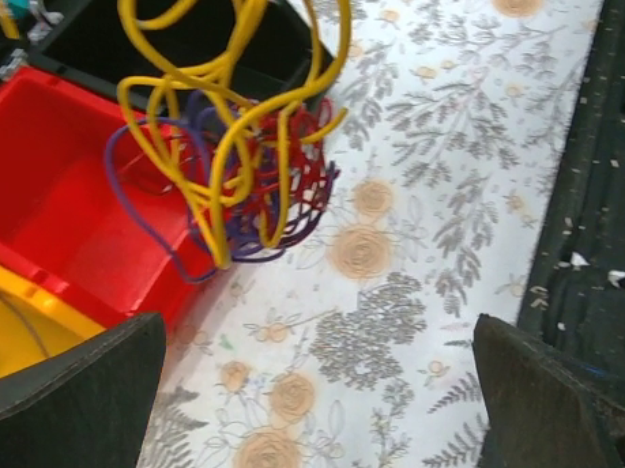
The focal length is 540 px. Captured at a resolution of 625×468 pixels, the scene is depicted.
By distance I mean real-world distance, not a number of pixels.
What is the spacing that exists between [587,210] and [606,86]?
0.108 metres

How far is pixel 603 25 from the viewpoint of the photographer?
42.2 cm

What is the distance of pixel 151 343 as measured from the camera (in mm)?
136

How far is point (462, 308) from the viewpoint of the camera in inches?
13.18

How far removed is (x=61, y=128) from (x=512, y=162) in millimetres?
327

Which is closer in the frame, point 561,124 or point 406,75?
point 561,124

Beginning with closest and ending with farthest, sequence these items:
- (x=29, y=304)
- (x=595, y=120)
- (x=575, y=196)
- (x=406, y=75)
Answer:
(x=29, y=304) < (x=575, y=196) < (x=595, y=120) < (x=406, y=75)

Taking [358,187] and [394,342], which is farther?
[358,187]

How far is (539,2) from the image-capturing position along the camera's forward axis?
1.440 feet

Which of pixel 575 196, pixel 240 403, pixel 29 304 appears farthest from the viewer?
pixel 575 196

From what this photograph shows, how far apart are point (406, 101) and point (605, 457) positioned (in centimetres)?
36.1

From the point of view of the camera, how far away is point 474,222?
1.181 feet

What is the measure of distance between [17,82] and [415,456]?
350mm

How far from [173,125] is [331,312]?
0.151m

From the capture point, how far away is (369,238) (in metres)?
0.365

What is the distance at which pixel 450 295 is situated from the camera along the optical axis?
339 millimetres

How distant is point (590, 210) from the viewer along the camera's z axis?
0.357 metres

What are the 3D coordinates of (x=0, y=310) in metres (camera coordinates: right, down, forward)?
(-0.218, 0.054, 0.373)

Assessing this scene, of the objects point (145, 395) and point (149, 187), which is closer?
point (145, 395)

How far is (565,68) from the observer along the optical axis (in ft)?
1.334

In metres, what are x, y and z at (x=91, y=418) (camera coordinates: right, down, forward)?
(-0.043, 0.036, 0.102)

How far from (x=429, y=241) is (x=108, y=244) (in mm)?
228

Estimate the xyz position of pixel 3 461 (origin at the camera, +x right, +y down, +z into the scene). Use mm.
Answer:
(-43, 32, 73)
